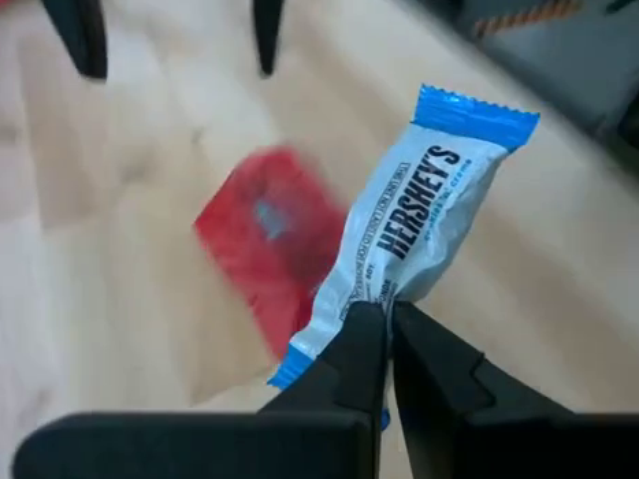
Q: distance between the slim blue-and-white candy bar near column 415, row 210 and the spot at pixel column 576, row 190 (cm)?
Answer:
I'd say 14.8 centimetres.
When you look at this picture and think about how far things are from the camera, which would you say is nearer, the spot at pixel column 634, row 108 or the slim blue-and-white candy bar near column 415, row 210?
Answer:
The slim blue-and-white candy bar near column 415, row 210 is nearer the lens.
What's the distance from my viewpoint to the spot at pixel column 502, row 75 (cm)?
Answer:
Looks like 26.6 centimetres.
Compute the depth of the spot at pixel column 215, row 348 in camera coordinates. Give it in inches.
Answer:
Around 7.3 inches.
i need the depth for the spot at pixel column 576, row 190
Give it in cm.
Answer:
20.9 centimetres from the camera.
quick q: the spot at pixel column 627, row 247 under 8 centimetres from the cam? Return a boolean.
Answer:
false
